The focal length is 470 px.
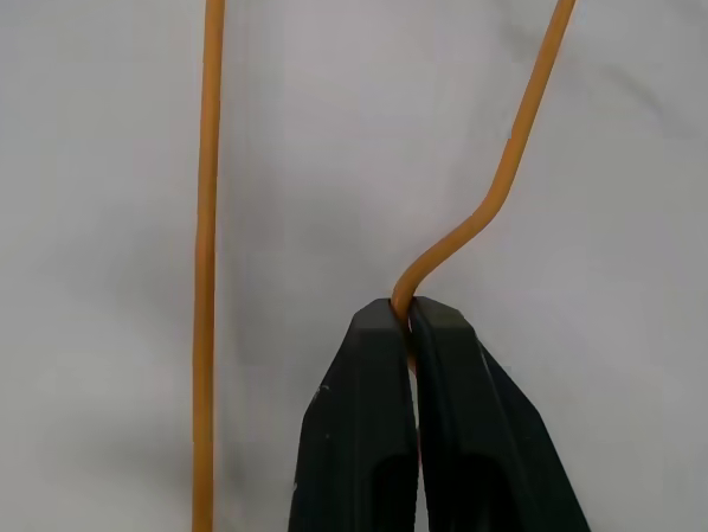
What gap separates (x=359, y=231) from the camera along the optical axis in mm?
126

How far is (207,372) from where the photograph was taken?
108 millimetres

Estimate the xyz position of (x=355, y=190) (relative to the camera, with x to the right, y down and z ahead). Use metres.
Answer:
(0.001, -0.021, 0.127)

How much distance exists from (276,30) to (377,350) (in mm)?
95

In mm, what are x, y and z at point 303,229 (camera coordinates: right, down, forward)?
(-13, -9, 120)

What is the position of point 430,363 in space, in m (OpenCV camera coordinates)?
(0.012, 0.015, 0.072)

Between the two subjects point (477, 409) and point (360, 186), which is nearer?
point (477, 409)

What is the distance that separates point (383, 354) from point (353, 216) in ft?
0.199

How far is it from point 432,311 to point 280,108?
7.0 cm

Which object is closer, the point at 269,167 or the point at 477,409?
the point at 477,409

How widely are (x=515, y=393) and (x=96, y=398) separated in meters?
0.089

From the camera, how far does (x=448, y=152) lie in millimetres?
138

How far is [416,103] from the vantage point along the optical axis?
13.7 centimetres

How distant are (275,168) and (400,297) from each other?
0.050 metres

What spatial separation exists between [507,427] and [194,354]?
7.4 cm

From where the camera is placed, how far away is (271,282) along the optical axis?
0.115m

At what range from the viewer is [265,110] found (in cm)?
12.1

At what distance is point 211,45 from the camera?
0.117 meters

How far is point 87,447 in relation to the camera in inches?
3.99

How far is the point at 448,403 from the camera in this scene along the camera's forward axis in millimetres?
65
